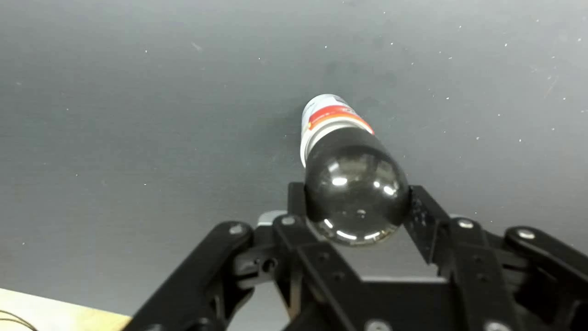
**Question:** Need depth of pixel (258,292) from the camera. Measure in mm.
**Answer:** 436

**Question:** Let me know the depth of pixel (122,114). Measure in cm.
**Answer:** 36.5

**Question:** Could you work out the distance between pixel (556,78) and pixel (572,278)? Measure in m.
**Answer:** 0.331

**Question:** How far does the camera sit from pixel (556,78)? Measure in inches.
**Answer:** 13.5

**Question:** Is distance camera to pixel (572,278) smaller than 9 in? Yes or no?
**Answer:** Yes.

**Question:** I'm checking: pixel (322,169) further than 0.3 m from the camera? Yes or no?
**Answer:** No.

